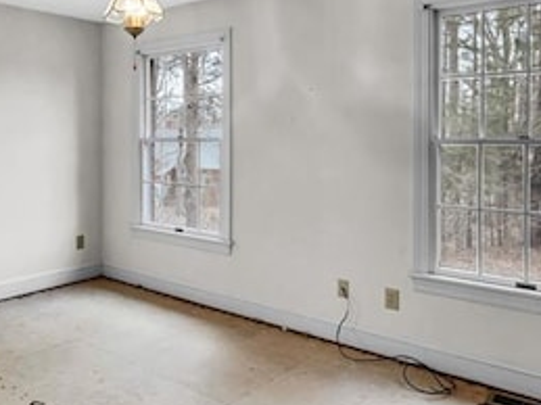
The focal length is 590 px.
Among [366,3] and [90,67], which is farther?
[90,67]

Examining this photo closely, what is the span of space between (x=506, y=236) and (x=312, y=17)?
1754 millimetres

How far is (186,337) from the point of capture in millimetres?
4029

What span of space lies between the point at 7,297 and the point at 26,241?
475mm

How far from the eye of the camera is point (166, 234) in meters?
4.91

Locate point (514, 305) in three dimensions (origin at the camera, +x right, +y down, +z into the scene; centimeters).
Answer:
(122, 52, 353)

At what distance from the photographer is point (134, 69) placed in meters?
4.98

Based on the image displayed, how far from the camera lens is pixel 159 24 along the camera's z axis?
15.6 feet

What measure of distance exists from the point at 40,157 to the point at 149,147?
0.94m

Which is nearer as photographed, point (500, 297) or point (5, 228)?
point (500, 297)

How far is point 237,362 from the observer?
12.1 ft

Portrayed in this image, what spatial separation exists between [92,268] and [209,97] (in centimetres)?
196

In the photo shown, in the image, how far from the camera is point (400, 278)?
387cm

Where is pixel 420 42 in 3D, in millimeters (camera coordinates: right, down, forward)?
(836, -944, 3655)

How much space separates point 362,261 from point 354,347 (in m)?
0.55

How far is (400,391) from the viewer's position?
3.48 meters

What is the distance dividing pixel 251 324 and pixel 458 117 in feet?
6.35

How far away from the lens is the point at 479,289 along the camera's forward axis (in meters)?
3.62

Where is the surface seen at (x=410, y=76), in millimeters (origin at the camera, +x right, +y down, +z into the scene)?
(786, -760, 3713)

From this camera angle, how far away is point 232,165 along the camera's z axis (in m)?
4.49
